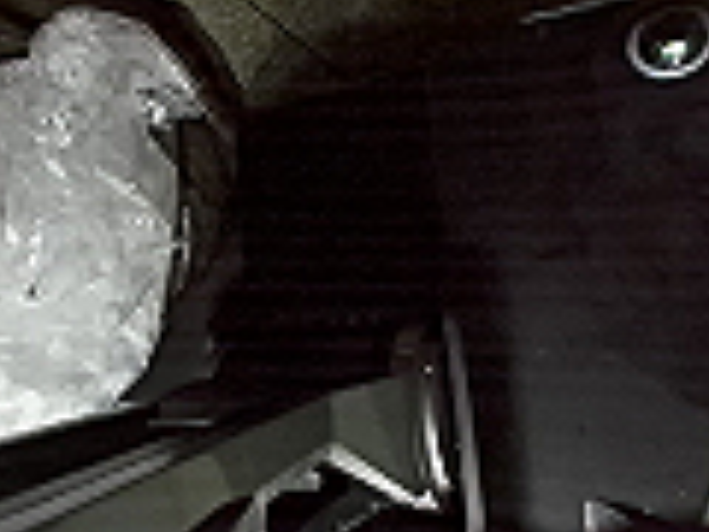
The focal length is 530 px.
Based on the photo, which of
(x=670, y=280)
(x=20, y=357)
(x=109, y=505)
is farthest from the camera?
(x=670, y=280)

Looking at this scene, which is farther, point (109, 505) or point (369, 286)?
point (369, 286)

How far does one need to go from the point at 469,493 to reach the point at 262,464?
0.23 metres

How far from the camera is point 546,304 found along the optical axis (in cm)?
39.5

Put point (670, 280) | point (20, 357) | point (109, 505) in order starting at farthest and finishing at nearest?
point (670, 280) > point (20, 357) > point (109, 505)

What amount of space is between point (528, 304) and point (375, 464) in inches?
6.96

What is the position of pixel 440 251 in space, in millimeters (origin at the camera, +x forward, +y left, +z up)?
(421, -67, 12)

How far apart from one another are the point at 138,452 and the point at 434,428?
8.51 inches

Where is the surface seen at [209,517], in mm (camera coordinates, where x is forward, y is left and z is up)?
(120, 33, -57)

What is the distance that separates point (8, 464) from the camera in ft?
0.63

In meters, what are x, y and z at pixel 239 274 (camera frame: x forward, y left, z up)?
(0.491, 0.106, -0.008)

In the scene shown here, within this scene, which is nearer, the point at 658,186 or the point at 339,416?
the point at 339,416

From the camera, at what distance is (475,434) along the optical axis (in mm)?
396

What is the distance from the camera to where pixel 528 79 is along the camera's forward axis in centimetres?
41.1

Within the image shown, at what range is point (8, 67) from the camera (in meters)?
0.27

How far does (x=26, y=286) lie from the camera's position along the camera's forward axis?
9.40 inches

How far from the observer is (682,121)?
37.3 centimetres

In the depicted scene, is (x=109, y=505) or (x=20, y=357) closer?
(x=109, y=505)

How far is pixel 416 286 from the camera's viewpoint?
0.42 meters

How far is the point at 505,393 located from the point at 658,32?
0.28m

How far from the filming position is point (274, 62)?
2.505 ft

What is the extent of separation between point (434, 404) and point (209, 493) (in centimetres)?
21.5

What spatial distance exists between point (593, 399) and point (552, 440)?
42 millimetres
